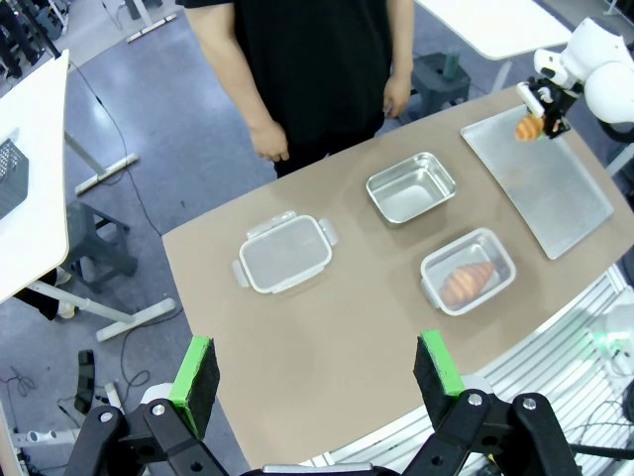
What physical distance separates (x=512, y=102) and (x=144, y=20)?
3054mm

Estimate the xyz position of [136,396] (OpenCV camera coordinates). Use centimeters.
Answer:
(-90.1, 76.1, 152.5)

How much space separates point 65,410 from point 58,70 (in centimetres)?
174.9

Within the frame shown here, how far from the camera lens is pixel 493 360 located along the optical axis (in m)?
0.667

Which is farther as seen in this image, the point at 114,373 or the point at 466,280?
the point at 114,373

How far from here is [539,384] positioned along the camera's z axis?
752 mm

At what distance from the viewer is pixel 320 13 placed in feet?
1.890

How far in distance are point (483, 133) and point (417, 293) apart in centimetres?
48.8

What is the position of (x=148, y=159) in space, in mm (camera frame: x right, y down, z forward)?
(-1043, -521, 2017)

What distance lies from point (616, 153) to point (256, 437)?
2708 mm

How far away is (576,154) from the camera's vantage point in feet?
2.738

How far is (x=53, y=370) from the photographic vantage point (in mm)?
1587

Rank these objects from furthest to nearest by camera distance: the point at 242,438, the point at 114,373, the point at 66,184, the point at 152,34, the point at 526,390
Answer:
the point at 152,34
the point at 66,184
the point at 114,373
the point at 526,390
the point at 242,438

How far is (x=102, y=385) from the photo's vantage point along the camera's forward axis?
155.3cm

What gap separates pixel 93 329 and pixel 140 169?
99.4 centimetres

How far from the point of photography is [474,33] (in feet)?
3.400

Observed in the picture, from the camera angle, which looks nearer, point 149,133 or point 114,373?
point 114,373

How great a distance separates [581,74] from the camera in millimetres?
496

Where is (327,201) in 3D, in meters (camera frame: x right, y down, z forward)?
(0.024, -0.096, 0.824)

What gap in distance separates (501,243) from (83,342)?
2005mm

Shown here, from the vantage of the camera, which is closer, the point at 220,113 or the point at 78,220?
the point at 78,220

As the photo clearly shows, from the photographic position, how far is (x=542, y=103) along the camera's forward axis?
2.003 feet

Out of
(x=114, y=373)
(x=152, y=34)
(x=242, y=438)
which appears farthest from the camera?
(x=152, y=34)
